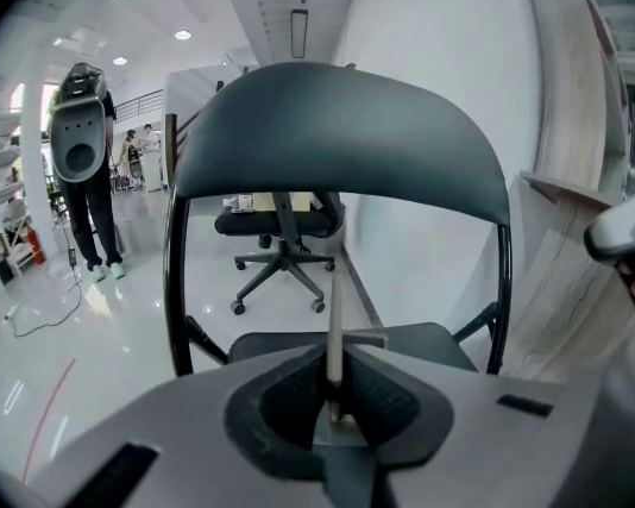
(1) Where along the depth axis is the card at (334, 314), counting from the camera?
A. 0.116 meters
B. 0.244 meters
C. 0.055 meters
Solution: A
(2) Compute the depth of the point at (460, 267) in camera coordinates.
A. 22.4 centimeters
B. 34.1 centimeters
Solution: B
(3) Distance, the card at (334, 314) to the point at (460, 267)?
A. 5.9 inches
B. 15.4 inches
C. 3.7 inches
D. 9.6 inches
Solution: B
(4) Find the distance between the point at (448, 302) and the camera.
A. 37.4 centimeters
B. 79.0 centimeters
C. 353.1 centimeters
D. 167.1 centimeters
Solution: A
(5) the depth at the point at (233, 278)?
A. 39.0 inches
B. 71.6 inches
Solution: A
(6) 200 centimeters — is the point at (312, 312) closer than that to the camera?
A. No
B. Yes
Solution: B
